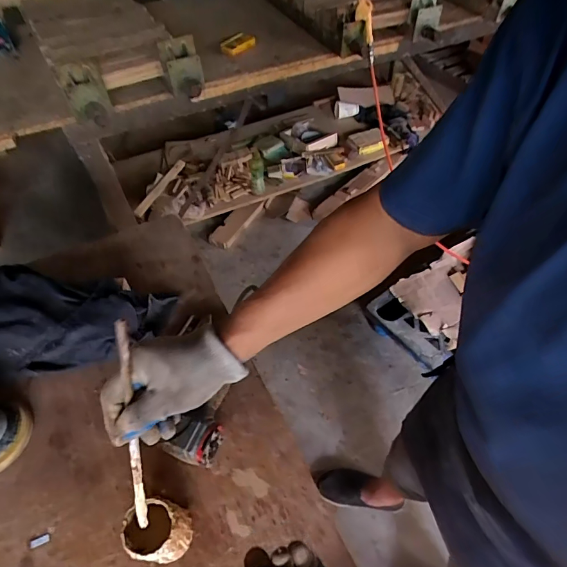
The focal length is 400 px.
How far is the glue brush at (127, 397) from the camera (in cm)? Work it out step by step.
Opposite edges: (119, 319), (143, 529)
Real size parallel to the image plane: about 21.2 cm
Size in the image = sqrt((143 - 119)^2 + (529 - 319)^2) = 211 px
Depth = focal length * real size / size in the image = 400 * 21.2 / 211 = 40.2 cm
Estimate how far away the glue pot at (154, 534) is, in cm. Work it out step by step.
Opposite edges: (120, 530), (193, 530)
Real size parallel to the image plane: about 9.3 cm
Size in the image = 193 - 120 = 73 px
Depth = focal length * real size / size in the image = 400 * 9.3 / 73 = 51.0 cm
